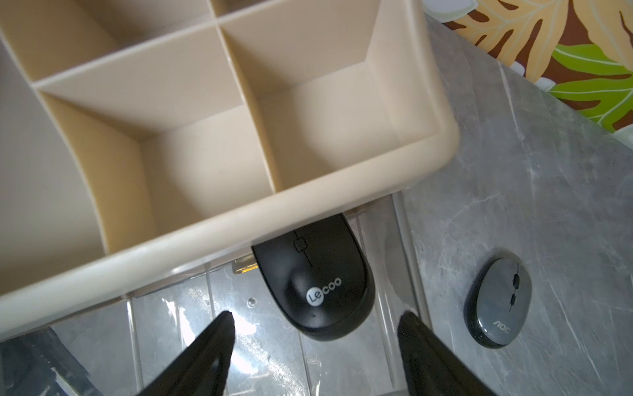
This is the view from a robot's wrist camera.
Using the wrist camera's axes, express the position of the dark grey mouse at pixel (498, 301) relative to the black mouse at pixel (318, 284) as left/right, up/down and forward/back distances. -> Right 219 millimeters, down 73 millimeters, forward 148 millimeters.
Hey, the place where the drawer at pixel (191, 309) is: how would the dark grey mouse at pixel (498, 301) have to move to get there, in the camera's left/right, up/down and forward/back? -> Left 391 millimeters, down 27 millimeters, forward 39 millimeters.
